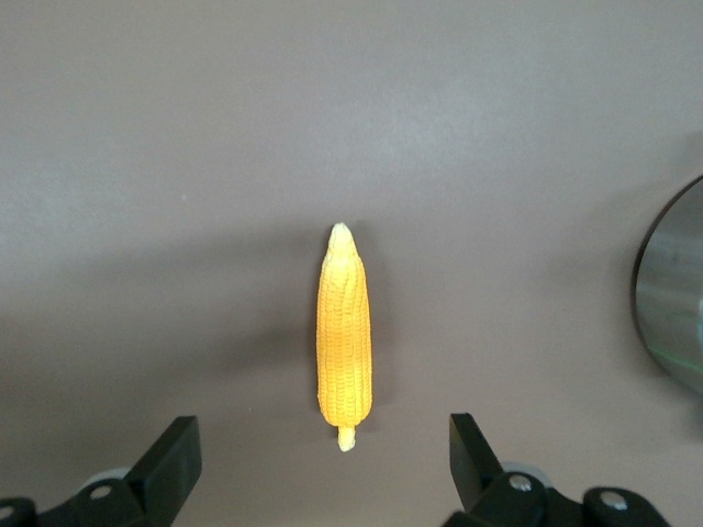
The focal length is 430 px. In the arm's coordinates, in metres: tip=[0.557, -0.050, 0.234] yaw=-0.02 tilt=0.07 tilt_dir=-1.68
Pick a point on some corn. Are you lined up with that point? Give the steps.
Corn: at (343, 296)
Where the gripper would land: (340, 292)
Offset right in the picture ≈ 0.003 m
Offset up in the picture ≈ -0.004 m
Picture right, in the arm's axes = (cos(yaw), sin(yaw)) = (cos(-0.02), sin(-0.02)) = (1.000, -0.020)
Picture up, in the arm's axes = (-sin(yaw), cos(yaw)) = (0.020, 1.000)
Move = offset right × picture right + offset up × picture up = 0.003 × (1.000, -0.020) + (-0.004) × (0.020, 1.000) = (0.003, -0.004) m
New position = tip + move = (0.557, -0.050) + (0.003, -0.004) = (0.560, -0.054) m
Length of the move = √(0.003² + (-0.004)²) = 0.005 m
Lined up (within 0.02 m)? 0.005 < 0.02, so yes
